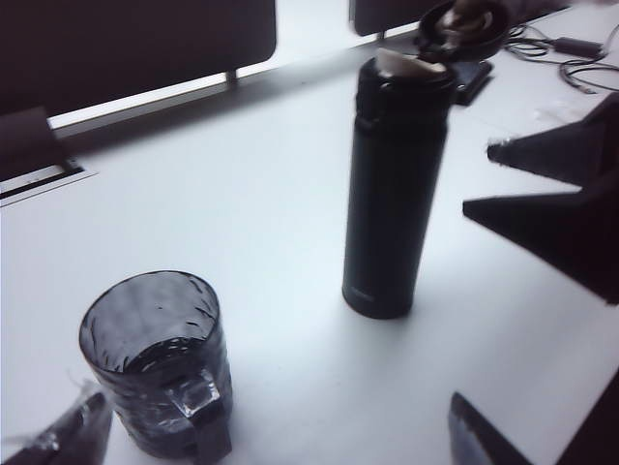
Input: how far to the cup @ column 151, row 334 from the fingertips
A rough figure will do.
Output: 0.24 m.
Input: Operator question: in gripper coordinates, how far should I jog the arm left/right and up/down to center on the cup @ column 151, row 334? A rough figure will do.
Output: 0.11 m to the left, 0.13 m down.
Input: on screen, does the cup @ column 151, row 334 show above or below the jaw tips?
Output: Above.
